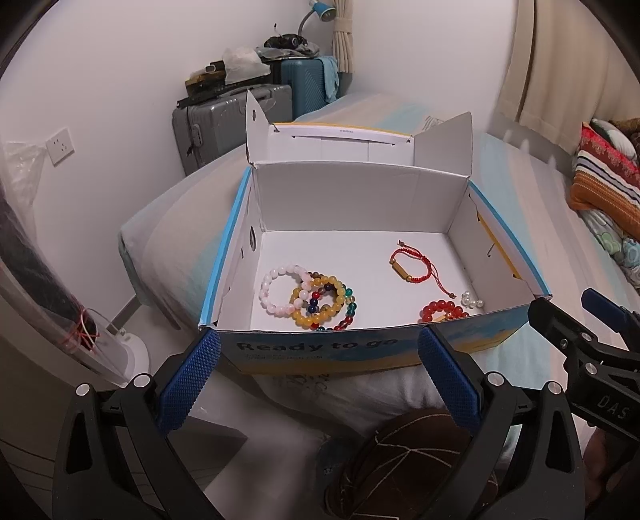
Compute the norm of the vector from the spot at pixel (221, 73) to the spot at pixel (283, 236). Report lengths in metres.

0.755m

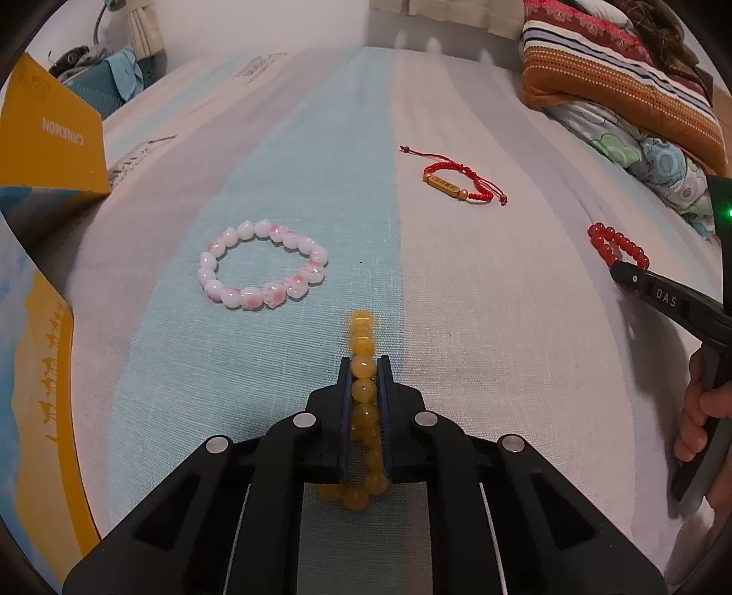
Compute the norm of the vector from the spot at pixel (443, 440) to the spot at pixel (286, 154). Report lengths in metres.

0.264m

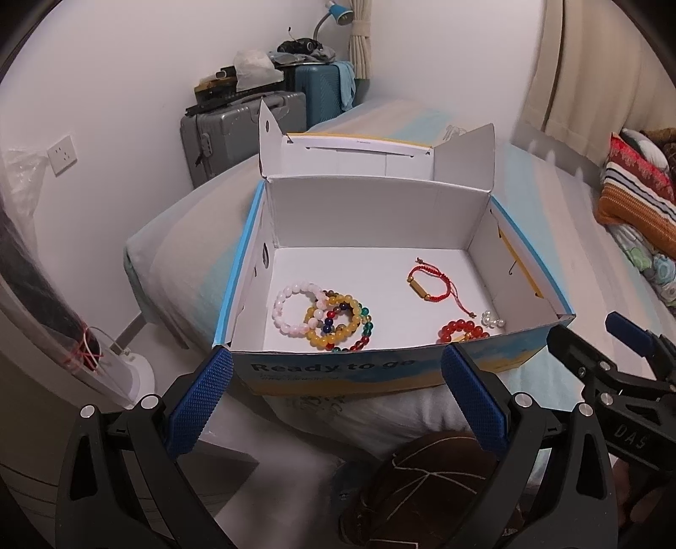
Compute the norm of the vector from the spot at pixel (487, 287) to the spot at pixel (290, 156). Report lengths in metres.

0.453m

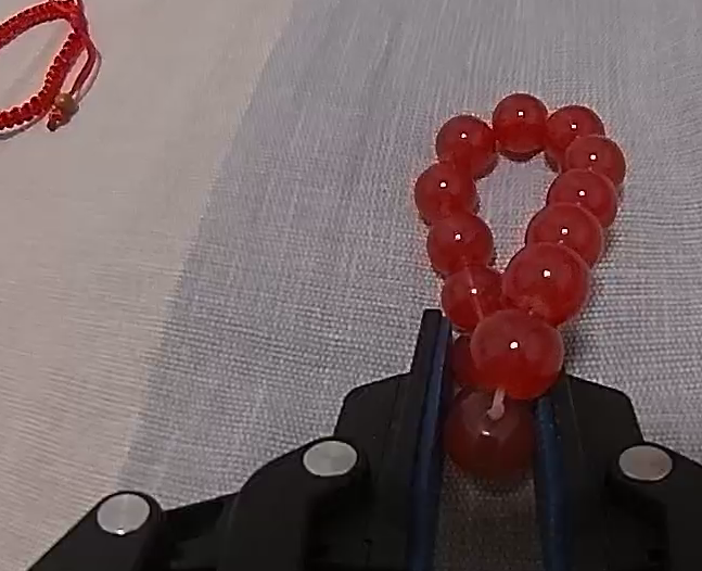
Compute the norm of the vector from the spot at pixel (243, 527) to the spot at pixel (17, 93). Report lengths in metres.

0.174m

